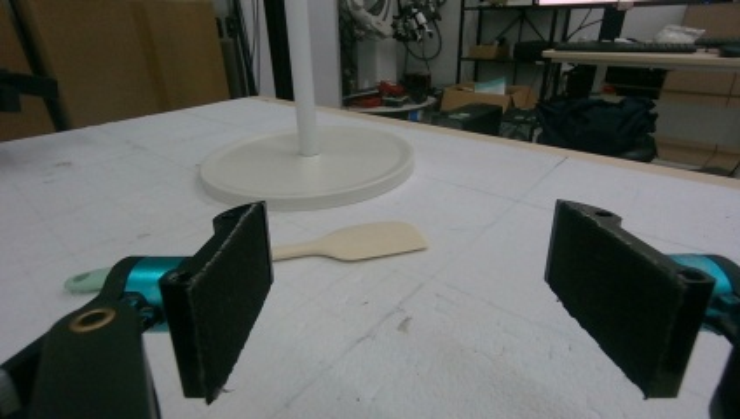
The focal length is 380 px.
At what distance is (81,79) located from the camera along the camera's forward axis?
1545 millimetres

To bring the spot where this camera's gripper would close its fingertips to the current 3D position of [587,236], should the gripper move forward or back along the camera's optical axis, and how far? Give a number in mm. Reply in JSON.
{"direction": "back", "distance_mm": 25}

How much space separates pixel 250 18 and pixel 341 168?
4.754 feet

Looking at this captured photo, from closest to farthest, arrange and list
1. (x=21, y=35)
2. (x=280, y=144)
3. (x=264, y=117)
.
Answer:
(x=280, y=144), (x=264, y=117), (x=21, y=35)

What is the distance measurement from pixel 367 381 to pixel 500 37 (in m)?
3.43

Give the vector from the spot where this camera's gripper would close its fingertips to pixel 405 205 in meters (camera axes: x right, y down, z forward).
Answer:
(0.019, -0.009, 0.187)

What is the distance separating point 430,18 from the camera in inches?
125.45

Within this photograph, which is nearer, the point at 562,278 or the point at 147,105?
the point at 562,278

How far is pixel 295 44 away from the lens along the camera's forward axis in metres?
0.34

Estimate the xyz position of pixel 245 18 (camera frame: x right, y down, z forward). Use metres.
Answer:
(-0.500, -0.765, 1.515)

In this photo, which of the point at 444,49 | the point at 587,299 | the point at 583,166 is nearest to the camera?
the point at 587,299

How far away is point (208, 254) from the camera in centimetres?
7.3

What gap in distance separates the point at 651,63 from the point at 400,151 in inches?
51.12

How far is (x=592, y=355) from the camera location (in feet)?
0.54

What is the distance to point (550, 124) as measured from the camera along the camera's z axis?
114.1 centimetres

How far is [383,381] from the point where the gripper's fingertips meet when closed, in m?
0.08

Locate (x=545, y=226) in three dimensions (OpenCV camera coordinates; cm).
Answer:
(12.2, 1.2, 26.4)

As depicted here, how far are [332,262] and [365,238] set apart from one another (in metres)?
0.03

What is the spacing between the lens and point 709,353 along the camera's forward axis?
6.45 inches

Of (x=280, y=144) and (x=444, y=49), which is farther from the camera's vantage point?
(x=444, y=49)

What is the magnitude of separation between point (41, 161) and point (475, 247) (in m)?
0.48

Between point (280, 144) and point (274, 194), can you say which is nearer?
point (274, 194)

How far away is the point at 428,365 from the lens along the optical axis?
0.534 feet

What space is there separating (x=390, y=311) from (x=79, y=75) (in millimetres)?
1898

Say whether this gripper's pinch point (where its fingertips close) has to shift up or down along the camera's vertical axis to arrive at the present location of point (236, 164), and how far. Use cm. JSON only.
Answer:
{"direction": "up", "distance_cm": 4.8}

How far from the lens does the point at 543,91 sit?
2.78m

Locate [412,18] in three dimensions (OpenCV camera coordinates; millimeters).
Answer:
(354, -1571, 3117)
